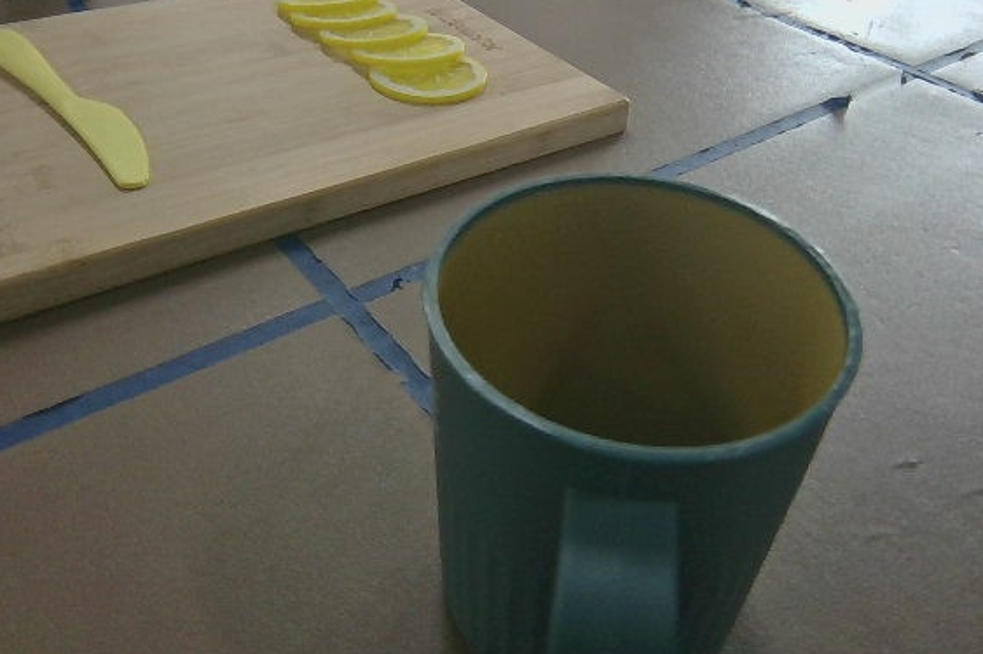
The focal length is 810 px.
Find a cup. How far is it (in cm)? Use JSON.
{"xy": [645, 349], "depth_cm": 20.5}
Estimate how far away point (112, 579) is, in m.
0.20
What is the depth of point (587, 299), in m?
0.20
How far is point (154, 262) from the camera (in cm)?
29.4
